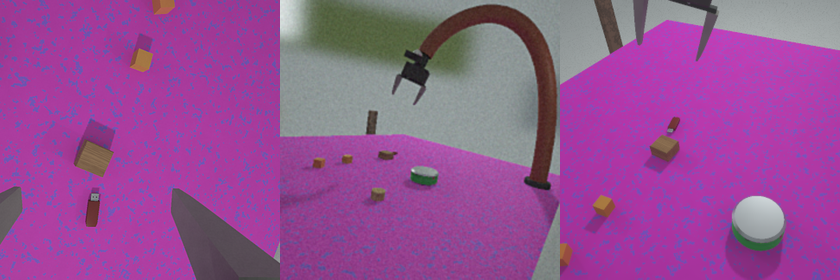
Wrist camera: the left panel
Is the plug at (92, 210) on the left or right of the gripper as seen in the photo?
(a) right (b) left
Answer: (b)
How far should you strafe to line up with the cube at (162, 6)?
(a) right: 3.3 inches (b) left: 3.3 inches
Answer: (a)
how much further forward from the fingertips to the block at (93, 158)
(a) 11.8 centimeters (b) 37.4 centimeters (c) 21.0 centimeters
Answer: (c)
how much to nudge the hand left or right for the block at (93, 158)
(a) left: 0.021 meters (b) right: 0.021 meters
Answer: (a)
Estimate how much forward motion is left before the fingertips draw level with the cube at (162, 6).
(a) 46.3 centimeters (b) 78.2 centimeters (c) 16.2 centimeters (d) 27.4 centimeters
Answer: (d)
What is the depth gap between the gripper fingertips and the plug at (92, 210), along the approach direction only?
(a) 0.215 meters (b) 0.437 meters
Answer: (a)
